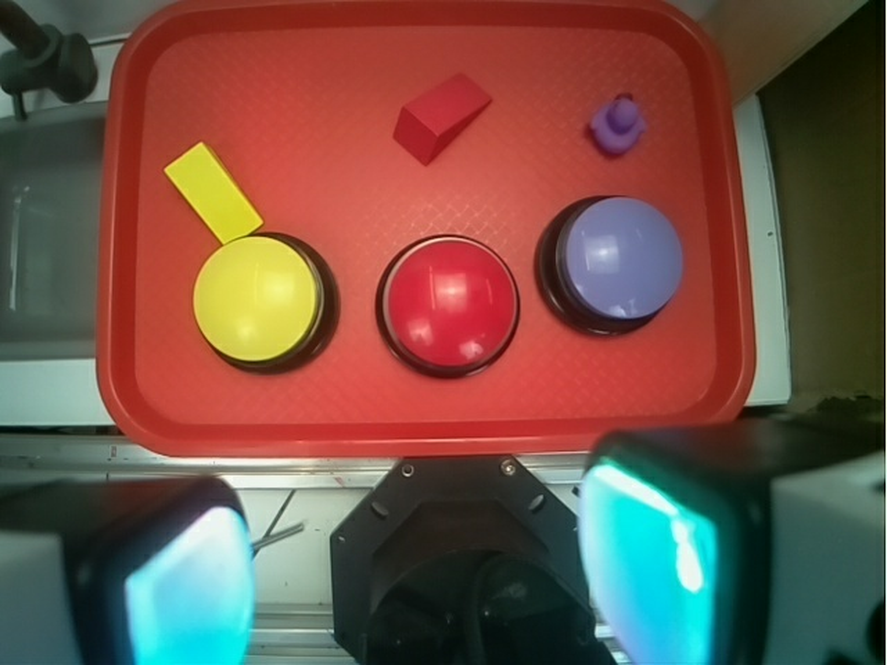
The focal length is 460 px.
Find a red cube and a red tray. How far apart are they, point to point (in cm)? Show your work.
Red cube: pixel (441, 117), depth ~ 27.8 cm
Red tray: pixel (140, 376), depth ~ 28.4 cm
Difference across the image ~ 25.0 cm
Depth difference = 28.4 - 27.8 = 0.6 cm
Straight-line distance = sqrt(difference across the image**2 + depth difference**2) = sqrt(25.0**2 + 0.6**2) = 25.0 cm
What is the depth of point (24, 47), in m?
0.258
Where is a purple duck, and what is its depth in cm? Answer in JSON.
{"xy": [620, 123], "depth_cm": 27.6}
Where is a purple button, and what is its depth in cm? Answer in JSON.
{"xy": [610, 262], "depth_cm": 25.5}
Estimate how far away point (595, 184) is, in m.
0.296
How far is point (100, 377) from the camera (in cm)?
27.3
